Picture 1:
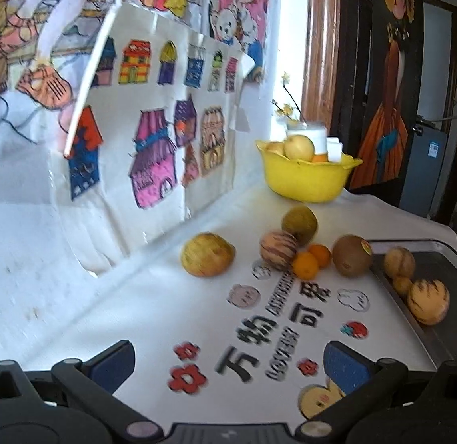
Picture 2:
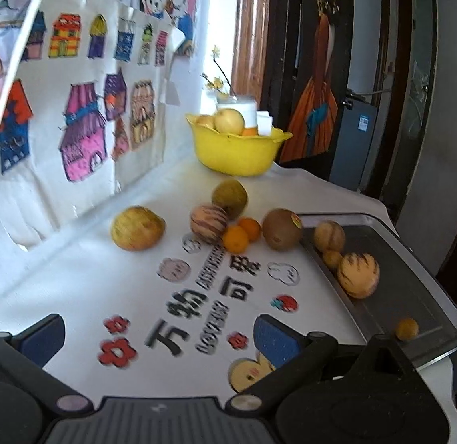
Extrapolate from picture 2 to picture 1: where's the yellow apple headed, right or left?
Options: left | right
right
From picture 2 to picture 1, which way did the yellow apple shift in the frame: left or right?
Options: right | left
right
